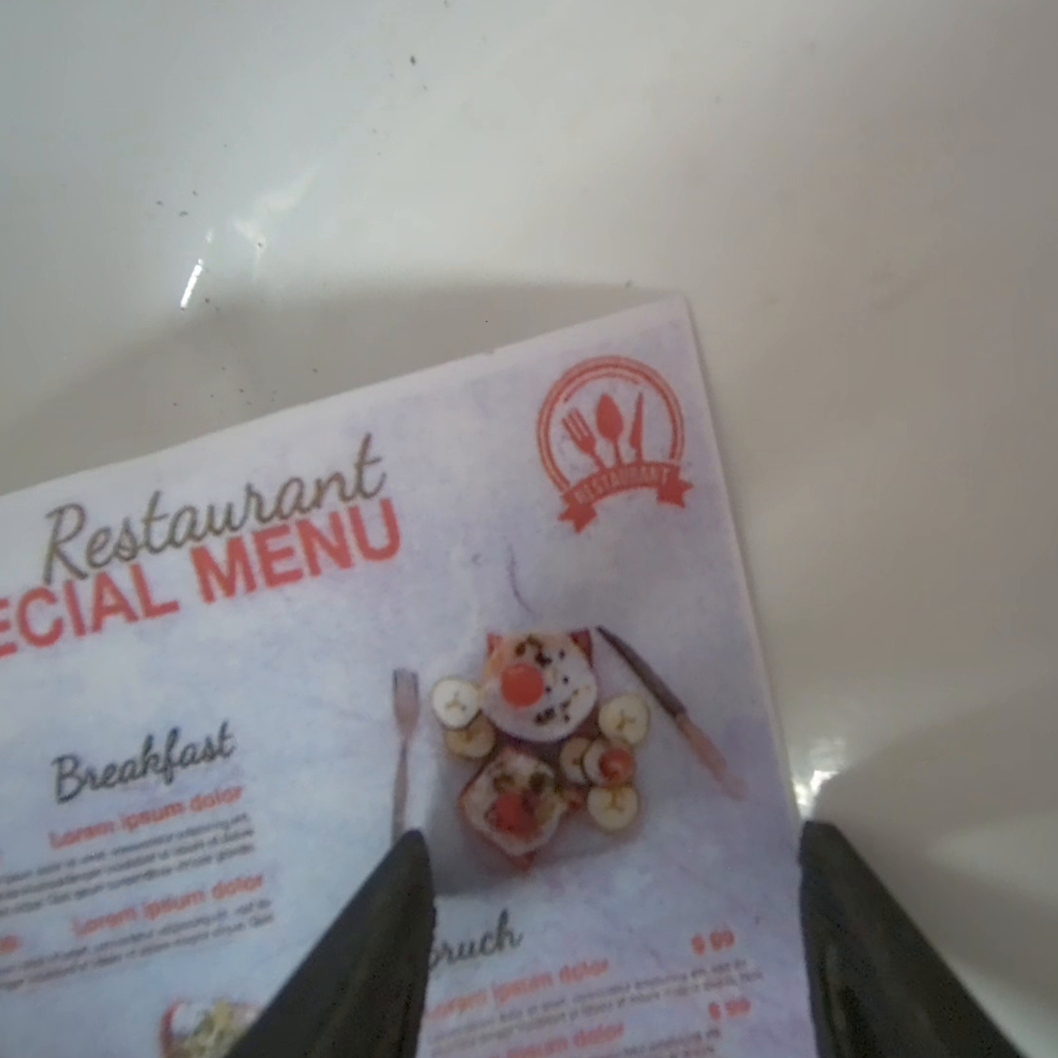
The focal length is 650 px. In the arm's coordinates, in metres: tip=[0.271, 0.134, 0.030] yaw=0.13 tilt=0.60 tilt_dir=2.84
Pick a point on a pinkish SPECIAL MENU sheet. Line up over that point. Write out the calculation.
Pinkish SPECIAL MENU sheet: pixel (346, 624)
Going straight down, the gripper lands at: (626, 867)
Gap right in the picture: about -0.037 m
Gap up in the picture: about 0.033 m
Picture right, in the arm's axes = (cos(yaw), sin(yaw)) = (cos(0.13), sin(0.13)) = (0.992, 0.130)
Picture up, in the arm's axes = (-sin(yaw), cos(yaw)) = (-0.130, 0.992)
Move = gap right * picture right + gap up * picture up = -0.037 * (0.992, 0.130) + 0.033 * (-0.130, 0.992) = (-0.041, 0.028) m
Goal = tip + move = (0.271, 0.134) + (-0.041, 0.028) = (0.230, 0.162) m
Length of the move = sqrt((-0.041)^2 + 0.028^2) = 0.050 m
Lined up before the move (within 0.02 m)? 0.050 >= 0.02, so no
